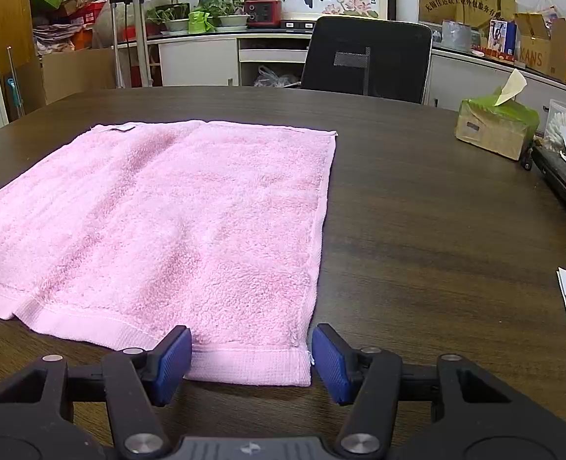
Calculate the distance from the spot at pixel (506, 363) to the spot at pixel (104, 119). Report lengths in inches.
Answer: 22.7 inches.
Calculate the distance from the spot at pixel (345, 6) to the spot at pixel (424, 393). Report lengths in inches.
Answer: 84.2 inches.
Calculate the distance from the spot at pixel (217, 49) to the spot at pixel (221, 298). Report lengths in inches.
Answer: 63.6 inches.
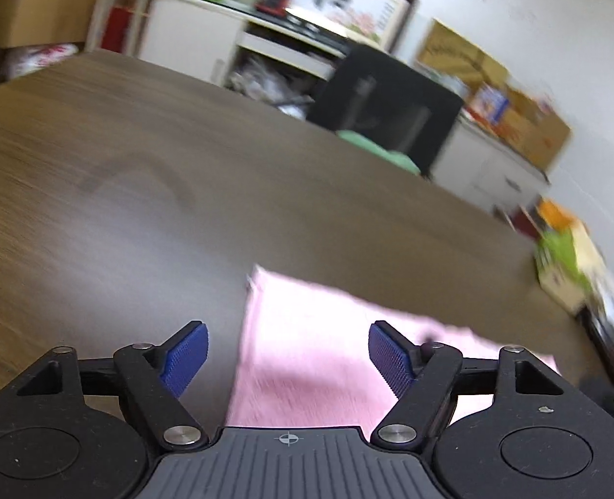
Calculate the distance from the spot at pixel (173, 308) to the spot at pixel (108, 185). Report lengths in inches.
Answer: 4.9 inches.
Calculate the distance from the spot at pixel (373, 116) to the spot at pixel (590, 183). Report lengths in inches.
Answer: 45.9 inches.
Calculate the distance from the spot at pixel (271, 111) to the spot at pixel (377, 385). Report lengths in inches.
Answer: 17.5 inches.
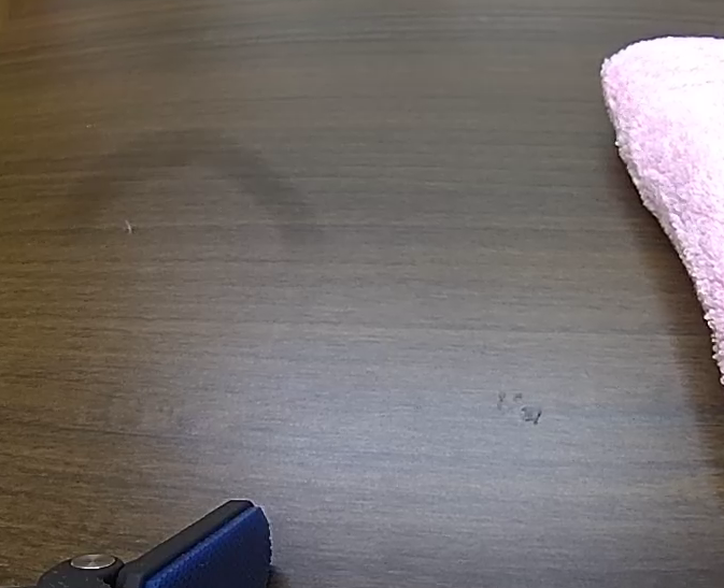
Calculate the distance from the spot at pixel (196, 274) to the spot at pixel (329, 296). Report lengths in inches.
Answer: 1.8 inches.
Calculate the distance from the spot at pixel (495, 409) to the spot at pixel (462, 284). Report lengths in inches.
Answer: 1.9 inches.
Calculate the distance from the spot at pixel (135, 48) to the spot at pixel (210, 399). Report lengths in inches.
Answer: 12.7 inches.
